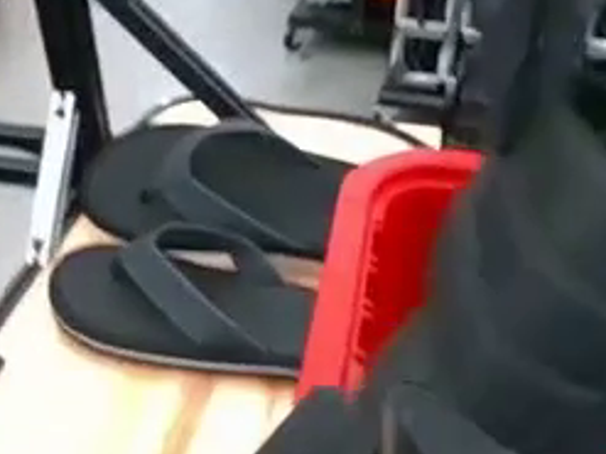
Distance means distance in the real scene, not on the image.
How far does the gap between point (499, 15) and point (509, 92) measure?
2.1 centimetres

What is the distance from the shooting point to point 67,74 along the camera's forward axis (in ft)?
2.310

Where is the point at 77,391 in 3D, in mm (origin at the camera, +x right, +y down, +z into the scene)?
(-169, 123, 582)

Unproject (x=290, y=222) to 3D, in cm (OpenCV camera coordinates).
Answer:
(-1.1, -0.3, 66.7)

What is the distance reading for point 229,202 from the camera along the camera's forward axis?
0.656 meters

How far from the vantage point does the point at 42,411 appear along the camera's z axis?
56.7 cm

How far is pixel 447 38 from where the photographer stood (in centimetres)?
103.6

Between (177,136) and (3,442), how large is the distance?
0.305m

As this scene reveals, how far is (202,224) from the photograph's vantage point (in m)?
0.648

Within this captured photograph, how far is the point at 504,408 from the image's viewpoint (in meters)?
0.212

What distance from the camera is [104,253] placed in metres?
0.677

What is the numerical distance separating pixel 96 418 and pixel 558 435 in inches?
16.56

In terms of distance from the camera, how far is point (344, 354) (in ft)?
1.078

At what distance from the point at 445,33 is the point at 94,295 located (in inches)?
23.72

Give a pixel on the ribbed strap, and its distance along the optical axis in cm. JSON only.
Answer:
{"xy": [538, 366], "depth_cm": 20.3}
